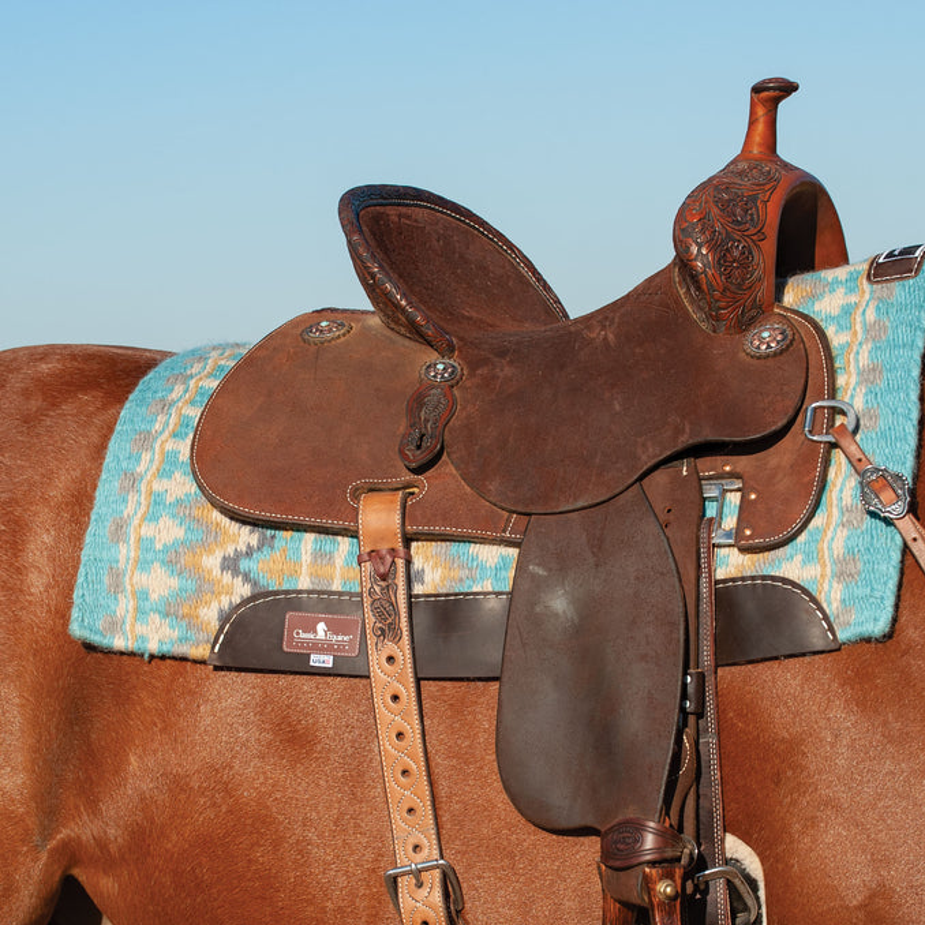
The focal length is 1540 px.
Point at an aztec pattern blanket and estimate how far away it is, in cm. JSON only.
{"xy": [233, 561], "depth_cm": 149.8}
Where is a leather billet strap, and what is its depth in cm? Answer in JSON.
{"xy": [917, 545], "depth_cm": 133.1}
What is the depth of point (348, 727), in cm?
145.0
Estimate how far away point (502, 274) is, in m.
1.864
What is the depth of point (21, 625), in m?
1.543
